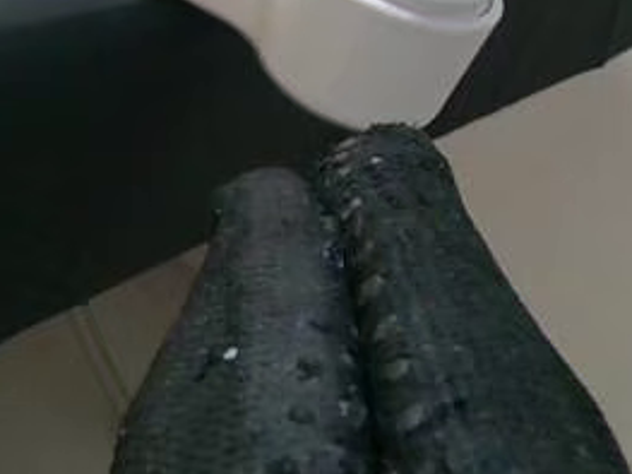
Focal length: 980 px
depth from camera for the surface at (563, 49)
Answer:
About 506mm
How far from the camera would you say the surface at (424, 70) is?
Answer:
About 281mm
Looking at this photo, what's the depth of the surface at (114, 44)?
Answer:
About 269mm
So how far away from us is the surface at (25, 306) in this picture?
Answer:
About 290mm
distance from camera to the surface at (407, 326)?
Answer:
About 68mm
